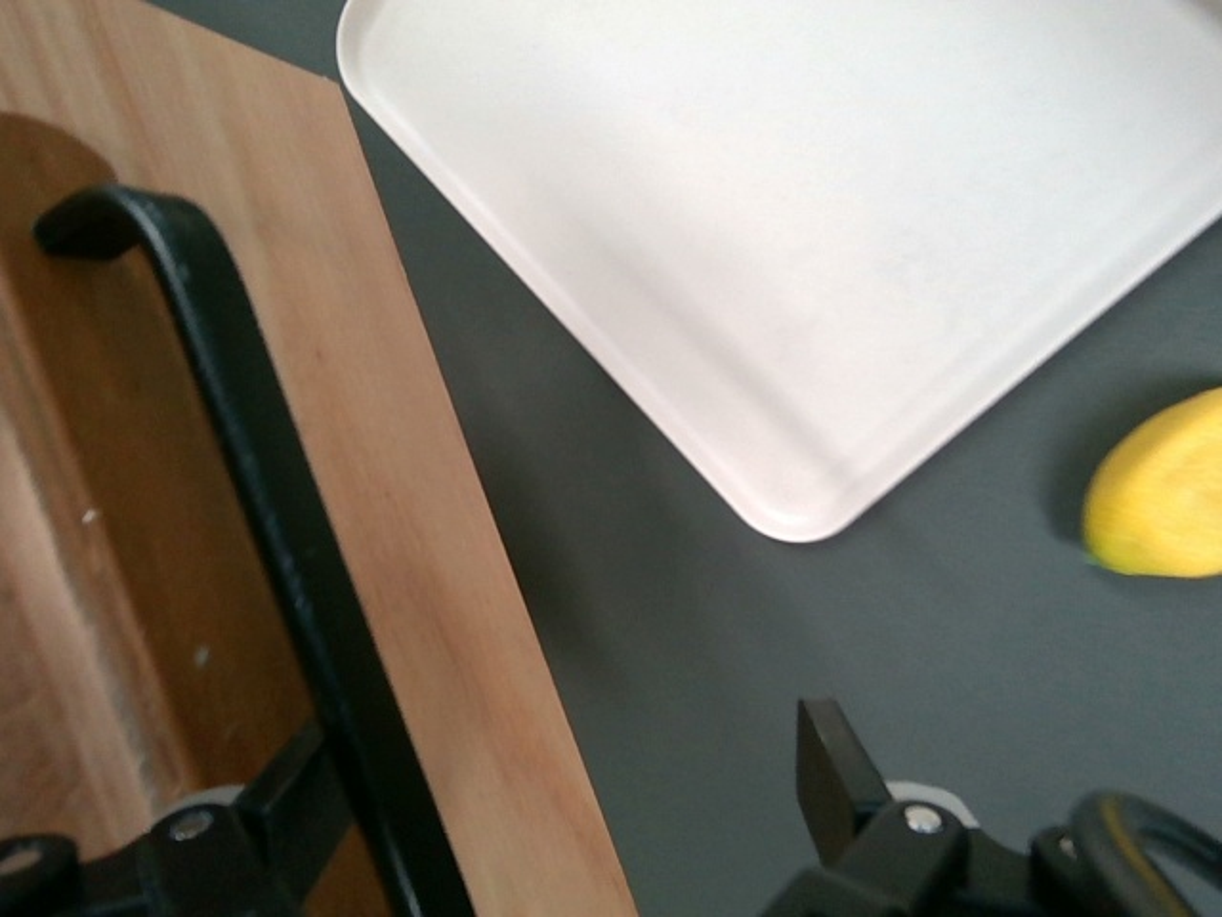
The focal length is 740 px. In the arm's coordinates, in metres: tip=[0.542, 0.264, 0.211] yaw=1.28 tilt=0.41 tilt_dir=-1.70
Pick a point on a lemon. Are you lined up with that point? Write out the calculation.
Lemon: at (1152, 516)
Going straight down, the gripper lands at: (781, 486)
Error right in the picture ≈ 0.143 m
Error up in the picture ≈ 0.006 m (measured in the arm's xy plane; from this camera angle, the point appears below the landing spot)
Picture right, in the arm's axes = (cos(yaw), sin(yaw)) = (cos(1.28), sin(1.28)) = (0.287, 0.958)
Picture up, in the arm's axes = (-sin(yaw), cos(yaw)) = (-0.958, 0.287)
Move = error right × picture right + error up × picture up = 0.143 × (0.287, 0.958) + 0.006 × (-0.958, 0.287) = (0.035, 0.139) m
Target = tip + move = (0.542, 0.264) + (0.035, 0.139) = (0.577, 0.403) m
Length of the move = √(0.035² + 0.139²) = 0.143 m
Lined up (within 0.02 m)? 0.143 ≥ 0.02, so no
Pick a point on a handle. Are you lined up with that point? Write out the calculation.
Handle: at (104, 220)
Going straight down, the gripper lands at: (781, 486)
Error right in the picture ≈ -0.065 m
Error up in the picture ≈ 0.099 m
Picture right, in the arm's axes = (cos(yaw), sin(yaw)) = (cos(1.28), sin(1.28)) = (0.287, 0.958)
Picture up, in the arm's axes = (-sin(yaw), cos(yaw)) = (-0.958, 0.287)
Move = error right × picture right + error up × picture up = -0.065 × (0.287, 0.958) + 0.099 × (-0.958, 0.287) = (-0.113, -0.034) m
Target = tip + move = (0.542, 0.264) + (-0.113, -0.034) = (0.429, 0.230) m
Length of the move = √((-0.113)² + (-0.034)²) = 0.118 m
Lined up (within 0.02 m)? 0.118 ≥ 0.02, so no
